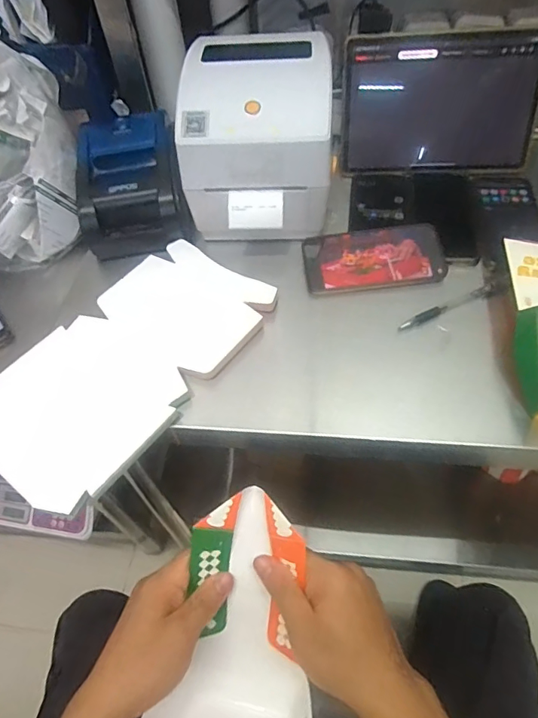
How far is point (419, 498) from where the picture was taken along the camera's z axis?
1114 mm

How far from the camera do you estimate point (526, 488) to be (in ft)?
3.433

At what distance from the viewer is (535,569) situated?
1036mm

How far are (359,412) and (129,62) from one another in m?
0.594

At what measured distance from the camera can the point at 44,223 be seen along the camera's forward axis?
0.609 meters

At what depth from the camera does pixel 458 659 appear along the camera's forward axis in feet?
1.843

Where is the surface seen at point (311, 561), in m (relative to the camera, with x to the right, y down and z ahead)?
(0.033, 0.159, 0.370)

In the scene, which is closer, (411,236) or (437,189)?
(411,236)

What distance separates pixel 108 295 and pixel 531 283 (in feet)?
1.519

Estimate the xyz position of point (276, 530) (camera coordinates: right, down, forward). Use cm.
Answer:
(0.6, 13.9, 38.2)

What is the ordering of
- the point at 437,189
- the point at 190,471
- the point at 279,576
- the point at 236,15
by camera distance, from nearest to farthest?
the point at 279,576, the point at 437,189, the point at 236,15, the point at 190,471

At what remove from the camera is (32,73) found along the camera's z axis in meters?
0.598

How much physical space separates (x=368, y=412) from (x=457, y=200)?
1.101ft

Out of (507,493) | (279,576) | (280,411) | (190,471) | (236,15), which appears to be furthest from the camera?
(507,493)

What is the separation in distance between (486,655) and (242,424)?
400mm

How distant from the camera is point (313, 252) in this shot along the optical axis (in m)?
0.568

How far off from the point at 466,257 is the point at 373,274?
120 millimetres

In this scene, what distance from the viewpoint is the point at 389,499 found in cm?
112.6

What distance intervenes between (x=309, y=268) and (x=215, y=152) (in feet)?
0.541

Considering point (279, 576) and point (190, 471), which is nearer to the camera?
point (279, 576)

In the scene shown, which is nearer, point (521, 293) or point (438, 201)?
point (521, 293)

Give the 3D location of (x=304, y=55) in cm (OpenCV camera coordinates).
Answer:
(4.0, -34.6, 53.9)

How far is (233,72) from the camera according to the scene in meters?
0.532
